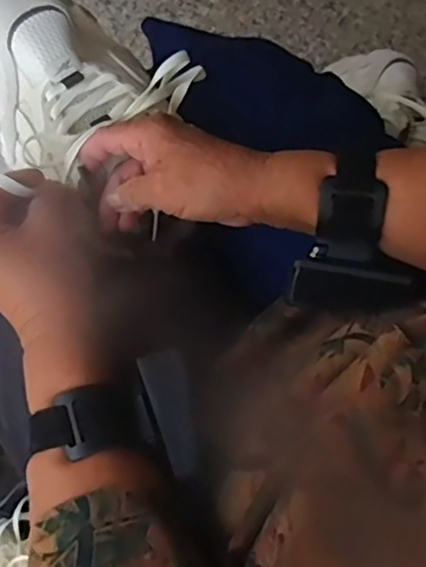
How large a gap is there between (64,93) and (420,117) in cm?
45.5

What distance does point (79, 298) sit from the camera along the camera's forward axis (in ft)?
1.18

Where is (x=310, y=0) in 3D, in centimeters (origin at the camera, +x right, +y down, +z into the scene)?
(15.3, -45.5, 96.8)

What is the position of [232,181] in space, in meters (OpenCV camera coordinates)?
(0.010, -0.062, 0.363)

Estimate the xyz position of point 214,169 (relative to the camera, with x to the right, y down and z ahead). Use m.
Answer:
(0.000, -0.069, 0.362)

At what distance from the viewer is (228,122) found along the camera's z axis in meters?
0.47

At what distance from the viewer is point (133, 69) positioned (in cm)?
45.9

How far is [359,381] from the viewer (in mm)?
304

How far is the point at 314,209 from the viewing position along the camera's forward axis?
1.180 feet

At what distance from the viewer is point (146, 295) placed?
18.35 inches

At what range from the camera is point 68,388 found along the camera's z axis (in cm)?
33.3

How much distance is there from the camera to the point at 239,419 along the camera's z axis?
0.39 meters

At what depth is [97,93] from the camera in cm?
42.2
